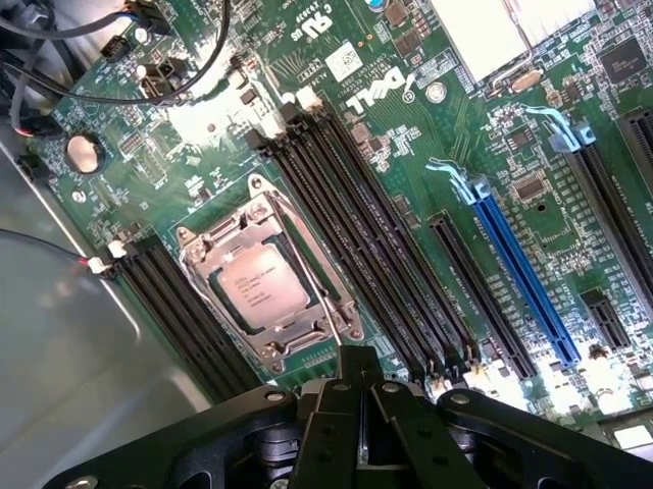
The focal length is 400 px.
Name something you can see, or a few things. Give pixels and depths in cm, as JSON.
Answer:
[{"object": "cpu", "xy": [261, 287], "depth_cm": 21.3}, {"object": "metal-framed socket", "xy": [331, 305], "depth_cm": 20.9}, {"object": "green motherboard", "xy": [204, 173], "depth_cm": 20.9}]

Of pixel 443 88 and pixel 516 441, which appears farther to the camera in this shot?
pixel 443 88

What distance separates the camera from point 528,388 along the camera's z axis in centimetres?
20.2

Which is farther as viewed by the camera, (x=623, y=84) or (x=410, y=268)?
(x=410, y=268)

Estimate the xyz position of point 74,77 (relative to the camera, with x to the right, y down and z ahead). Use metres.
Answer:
(-0.143, -0.098, 0.226)

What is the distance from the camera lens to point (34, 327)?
0.201 meters

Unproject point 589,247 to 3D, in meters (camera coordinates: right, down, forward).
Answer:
(0.114, -0.001, 0.172)

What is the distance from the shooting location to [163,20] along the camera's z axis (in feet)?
0.609

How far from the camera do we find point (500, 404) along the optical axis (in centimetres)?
10.0

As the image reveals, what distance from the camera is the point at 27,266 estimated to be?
21.1 centimetres

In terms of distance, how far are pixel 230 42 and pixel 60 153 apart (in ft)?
0.411

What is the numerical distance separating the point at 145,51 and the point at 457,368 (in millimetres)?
218

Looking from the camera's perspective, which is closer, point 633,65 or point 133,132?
point 633,65

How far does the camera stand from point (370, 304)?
0.661 feet

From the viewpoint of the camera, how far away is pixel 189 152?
20.7cm

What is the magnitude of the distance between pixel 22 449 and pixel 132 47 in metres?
0.193

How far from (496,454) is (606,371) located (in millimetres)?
133

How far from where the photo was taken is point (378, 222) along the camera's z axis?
0.628 feet
